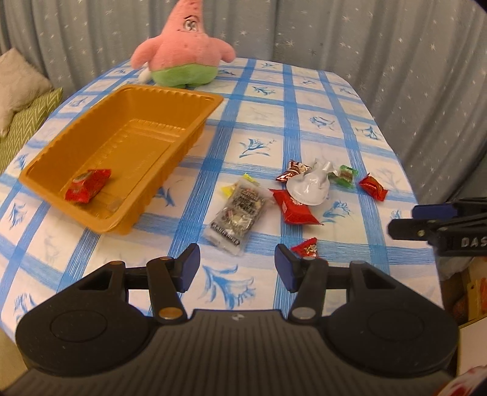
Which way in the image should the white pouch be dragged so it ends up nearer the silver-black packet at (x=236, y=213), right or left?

Left

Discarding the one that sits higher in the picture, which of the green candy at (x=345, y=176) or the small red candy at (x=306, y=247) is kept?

The small red candy

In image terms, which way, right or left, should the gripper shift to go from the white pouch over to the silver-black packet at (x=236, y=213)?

Left

